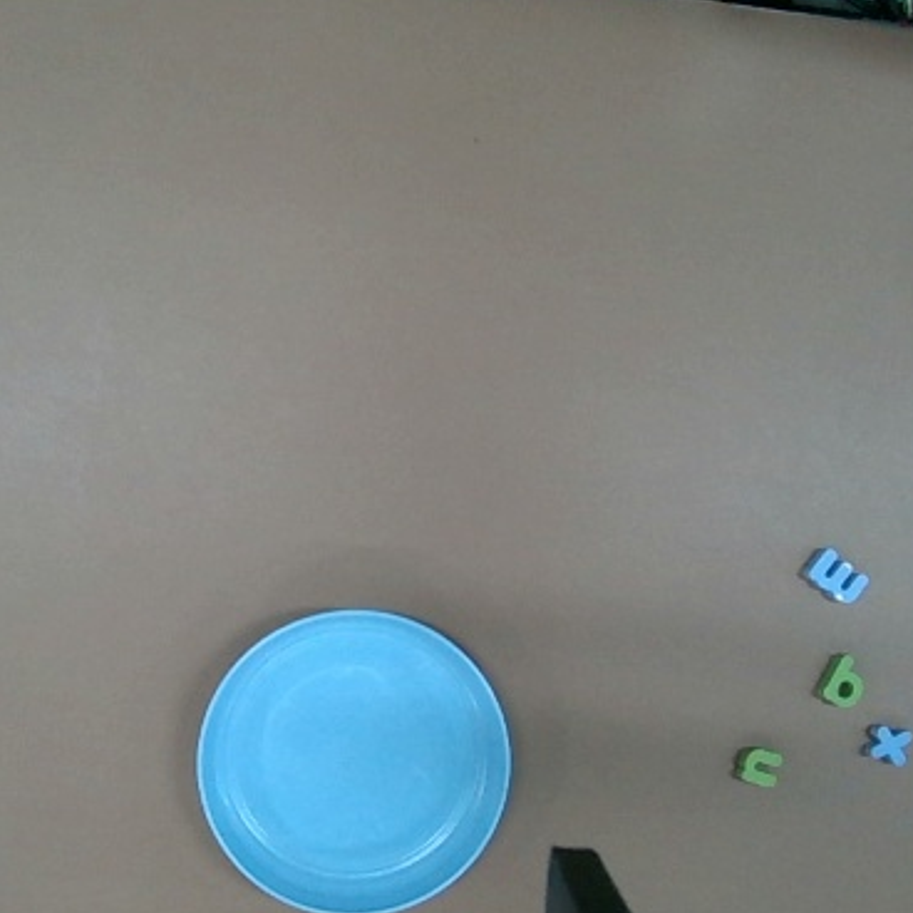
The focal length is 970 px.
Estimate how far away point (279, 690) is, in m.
0.629
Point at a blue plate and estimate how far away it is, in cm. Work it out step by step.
Position in the image: (351, 765)
Edges: (197, 764), (512, 764)
Size in the image = 512 - 197 = 315 px
True size ~ 20.1 cm
Depth = focal length * true size / size in the image = 970 * 20.1 / 315 = 61.9 cm
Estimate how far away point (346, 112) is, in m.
0.622
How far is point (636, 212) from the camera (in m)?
0.630
